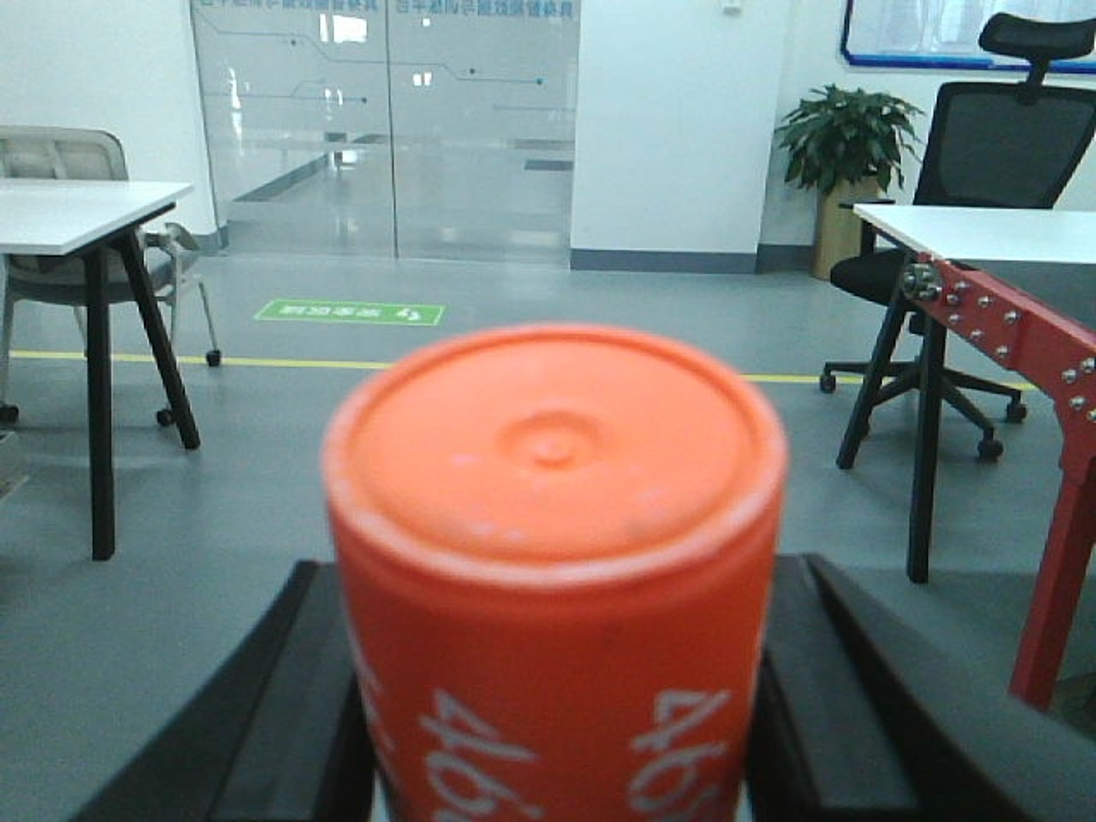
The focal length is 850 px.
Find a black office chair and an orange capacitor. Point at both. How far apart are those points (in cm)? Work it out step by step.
Black office chair: pixel (994, 154), depth ≈ 275.1 cm
Orange capacitor: pixel (552, 567), depth ≈ 6.9 cm
Offset in the image plane ≈ 161.5 cm
Depth offset = 275.1 − 6.9 = 268.2 cm
Distance = √(offset in the image plane² + depth offset²) = √(161.5² + 268.2²) = 313.1 cm
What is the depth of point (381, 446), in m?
0.081
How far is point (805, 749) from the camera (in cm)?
7.5
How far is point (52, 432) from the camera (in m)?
2.523
